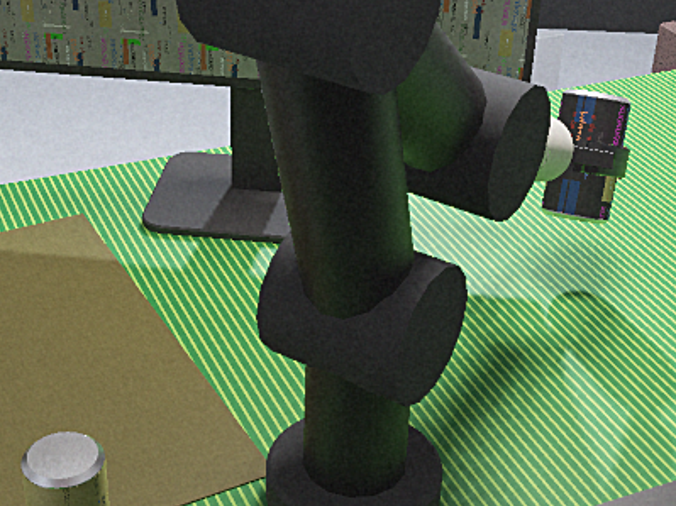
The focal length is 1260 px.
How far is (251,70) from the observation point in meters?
1.274

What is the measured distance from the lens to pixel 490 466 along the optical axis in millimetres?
1012

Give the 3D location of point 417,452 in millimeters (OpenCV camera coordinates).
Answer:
(61, 153, 967)

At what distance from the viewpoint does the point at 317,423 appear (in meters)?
0.903

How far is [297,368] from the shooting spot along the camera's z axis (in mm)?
1112

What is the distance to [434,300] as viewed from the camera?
83.9cm

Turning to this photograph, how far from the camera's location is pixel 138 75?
1.291 meters

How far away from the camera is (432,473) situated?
0.948 m

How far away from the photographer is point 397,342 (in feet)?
2.666

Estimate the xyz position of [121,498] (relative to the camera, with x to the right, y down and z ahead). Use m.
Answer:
(-0.166, 0.188, 0.962)

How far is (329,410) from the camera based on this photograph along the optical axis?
34.91 inches
